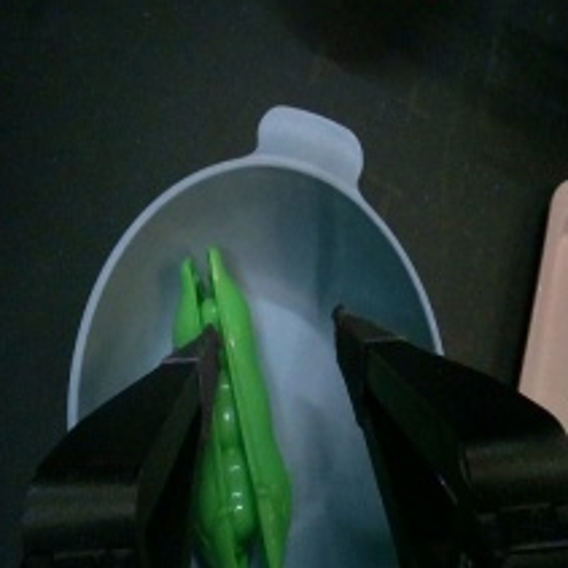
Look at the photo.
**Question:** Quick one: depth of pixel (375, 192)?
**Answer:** 22.2 cm

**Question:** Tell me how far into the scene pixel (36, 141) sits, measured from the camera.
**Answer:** 21.1 cm

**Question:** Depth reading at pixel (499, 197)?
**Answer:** 22.8 cm

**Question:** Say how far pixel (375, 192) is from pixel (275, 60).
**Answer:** 7.8 cm

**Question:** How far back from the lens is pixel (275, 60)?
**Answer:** 23.3 cm

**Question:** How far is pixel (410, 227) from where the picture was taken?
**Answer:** 22.0 cm

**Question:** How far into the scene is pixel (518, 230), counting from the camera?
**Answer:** 22.5 cm

